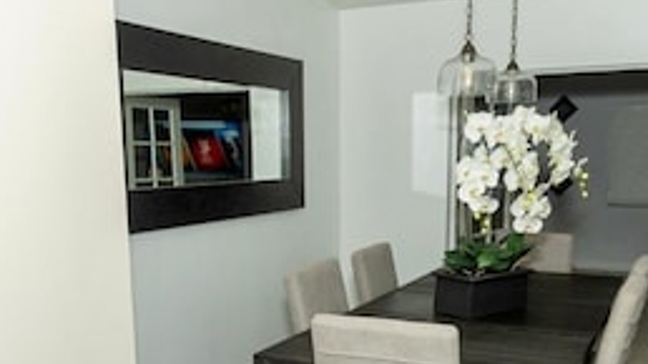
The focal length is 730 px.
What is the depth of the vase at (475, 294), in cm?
287.9
